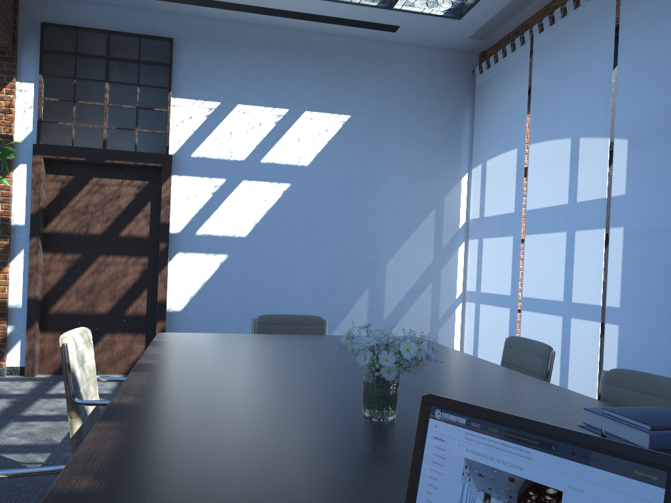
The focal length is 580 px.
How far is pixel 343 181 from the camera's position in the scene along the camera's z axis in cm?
684

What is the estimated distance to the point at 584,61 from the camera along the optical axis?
197 inches

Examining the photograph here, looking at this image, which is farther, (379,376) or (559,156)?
(559,156)

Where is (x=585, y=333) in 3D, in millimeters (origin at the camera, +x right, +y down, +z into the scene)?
(2090, 494, 4855)

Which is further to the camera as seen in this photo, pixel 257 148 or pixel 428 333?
pixel 428 333

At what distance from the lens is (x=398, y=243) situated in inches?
276

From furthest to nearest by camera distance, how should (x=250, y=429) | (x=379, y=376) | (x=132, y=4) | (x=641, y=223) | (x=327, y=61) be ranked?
(x=327, y=61), (x=132, y=4), (x=641, y=223), (x=379, y=376), (x=250, y=429)

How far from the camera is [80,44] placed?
242 inches

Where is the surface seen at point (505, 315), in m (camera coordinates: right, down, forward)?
(1.80, 0.43, 6.16)

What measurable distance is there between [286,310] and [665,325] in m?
3.93

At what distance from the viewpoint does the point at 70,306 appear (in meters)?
6.27

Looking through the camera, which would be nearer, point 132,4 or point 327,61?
point 132,4

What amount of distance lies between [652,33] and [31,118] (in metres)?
5.82

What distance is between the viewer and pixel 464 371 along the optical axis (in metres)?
2.79

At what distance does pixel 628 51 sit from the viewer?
449 centimetres

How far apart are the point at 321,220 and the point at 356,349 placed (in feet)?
16.8

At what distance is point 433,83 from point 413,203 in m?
1.48

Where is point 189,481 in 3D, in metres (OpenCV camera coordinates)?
(-0.31, 0.45, 1.25)

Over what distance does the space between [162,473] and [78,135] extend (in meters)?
5.73

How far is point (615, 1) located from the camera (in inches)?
183

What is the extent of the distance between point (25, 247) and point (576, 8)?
5939mm

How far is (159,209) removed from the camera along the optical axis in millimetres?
6453

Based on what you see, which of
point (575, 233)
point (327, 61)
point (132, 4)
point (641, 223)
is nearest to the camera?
point (641, 223)
